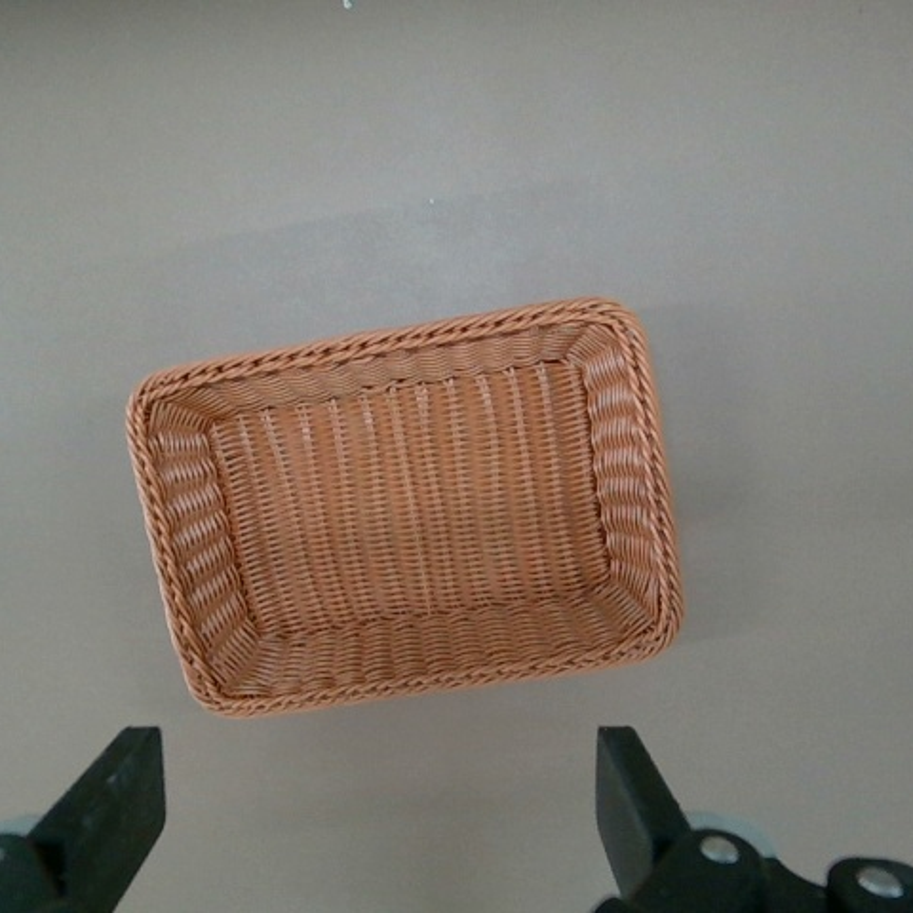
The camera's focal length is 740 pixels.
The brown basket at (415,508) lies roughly 14.9 inches from the fingertips.
